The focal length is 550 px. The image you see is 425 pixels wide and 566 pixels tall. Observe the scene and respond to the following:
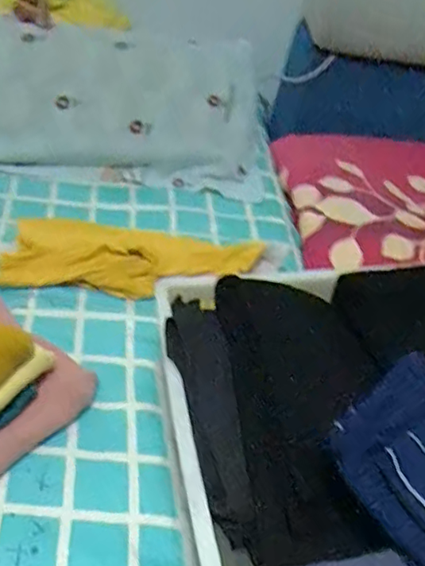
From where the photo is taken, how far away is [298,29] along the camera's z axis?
1.275 m

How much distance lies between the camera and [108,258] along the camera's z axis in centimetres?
89.9

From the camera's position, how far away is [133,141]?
1.097 metres

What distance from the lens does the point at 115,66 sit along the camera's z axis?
42.84 inches

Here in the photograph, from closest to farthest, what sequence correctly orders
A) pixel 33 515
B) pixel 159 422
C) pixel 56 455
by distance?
pixel 33 515
pixel 56 455
pixel 159 422

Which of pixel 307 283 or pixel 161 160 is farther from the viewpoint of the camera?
pixel 161 160

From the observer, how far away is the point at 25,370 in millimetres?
655

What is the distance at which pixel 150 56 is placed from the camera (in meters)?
1.119

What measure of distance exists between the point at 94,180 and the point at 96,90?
0.167m

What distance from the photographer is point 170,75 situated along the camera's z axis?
3.730 ft

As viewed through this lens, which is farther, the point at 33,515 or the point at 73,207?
the point at 73,207

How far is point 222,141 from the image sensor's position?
3.651ft

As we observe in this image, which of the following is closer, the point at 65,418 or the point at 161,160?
the point at 65,418

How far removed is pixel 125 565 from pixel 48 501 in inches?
4.45

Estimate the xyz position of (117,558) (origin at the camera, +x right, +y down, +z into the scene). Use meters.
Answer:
(-0.102, 0.296, 0.570)

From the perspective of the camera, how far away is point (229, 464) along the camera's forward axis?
0.535m

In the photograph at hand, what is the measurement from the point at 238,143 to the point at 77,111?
317mm

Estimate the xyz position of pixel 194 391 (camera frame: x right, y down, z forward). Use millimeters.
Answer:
(-19, 116, 585)

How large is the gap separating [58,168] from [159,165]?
0.199 metres

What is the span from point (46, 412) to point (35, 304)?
217mm

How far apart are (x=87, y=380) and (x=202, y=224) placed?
0.424 metres

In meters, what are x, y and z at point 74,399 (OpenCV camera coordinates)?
(-0.179, 0.151, 0.699)

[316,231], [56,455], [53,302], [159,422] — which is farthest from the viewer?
[316,231]
